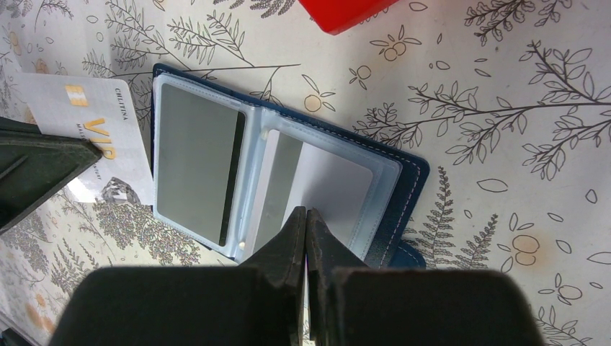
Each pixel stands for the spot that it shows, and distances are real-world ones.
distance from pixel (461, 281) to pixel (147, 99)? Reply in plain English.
Best guess: 21.0cm.
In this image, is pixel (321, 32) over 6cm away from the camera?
Yes
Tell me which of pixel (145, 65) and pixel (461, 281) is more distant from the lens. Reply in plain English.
That's pixel (145, 65).
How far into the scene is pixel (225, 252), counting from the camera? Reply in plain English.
19.2cm from the camera.
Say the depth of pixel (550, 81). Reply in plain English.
The camera is 10.5cm from pixel (550, 81).
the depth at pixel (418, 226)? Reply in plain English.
14.0cm from the camera.
